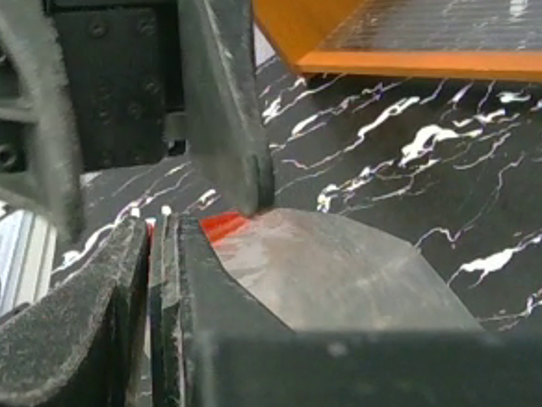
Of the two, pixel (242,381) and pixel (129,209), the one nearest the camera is pixel (242,381).
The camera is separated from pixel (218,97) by 178 mm.
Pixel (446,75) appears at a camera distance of 525 mm.
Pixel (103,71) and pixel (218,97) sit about 57 mm from each other.
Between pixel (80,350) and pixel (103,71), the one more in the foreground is pixel (80,350).
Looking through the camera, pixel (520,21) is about 542 mm away.
